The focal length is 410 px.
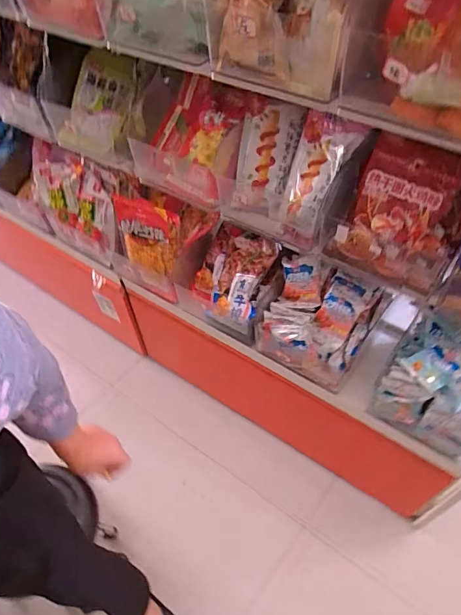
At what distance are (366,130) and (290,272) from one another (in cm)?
28.8

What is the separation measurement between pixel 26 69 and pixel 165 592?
1.395 meters

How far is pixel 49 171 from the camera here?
3.916ft

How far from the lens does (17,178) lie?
1346 mm

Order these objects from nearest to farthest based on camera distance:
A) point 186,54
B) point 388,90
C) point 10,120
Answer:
point 388,90 < point 186,54 < point 10,120

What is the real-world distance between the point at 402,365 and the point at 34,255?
4.456 ft

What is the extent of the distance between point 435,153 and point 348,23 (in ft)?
0.737

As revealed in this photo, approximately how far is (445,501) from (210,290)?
0.758 metres

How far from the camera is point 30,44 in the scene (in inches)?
45.04

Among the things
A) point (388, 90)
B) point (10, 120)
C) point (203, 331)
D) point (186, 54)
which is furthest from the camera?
point (10, 120)

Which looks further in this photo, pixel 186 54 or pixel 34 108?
pixel 34 108

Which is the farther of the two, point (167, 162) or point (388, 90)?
point (167, 162)

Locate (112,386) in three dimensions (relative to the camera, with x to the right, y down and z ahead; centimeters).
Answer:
(-38.5, 27.7, 130.9)

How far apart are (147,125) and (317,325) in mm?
635

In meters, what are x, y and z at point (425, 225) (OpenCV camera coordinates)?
(0.333, -0.124, 0.738)

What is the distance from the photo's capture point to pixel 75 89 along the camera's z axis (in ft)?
3.700

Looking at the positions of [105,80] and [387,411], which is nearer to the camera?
[387,411]

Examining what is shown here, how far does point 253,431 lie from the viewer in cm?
120.7

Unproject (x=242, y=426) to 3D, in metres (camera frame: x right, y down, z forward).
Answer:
(0.036, 0.388, 1.221)

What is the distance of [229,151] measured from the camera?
930mm

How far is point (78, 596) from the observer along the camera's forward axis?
1.804 feet

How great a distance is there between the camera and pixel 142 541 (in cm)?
99.6

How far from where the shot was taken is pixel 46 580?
510 mm
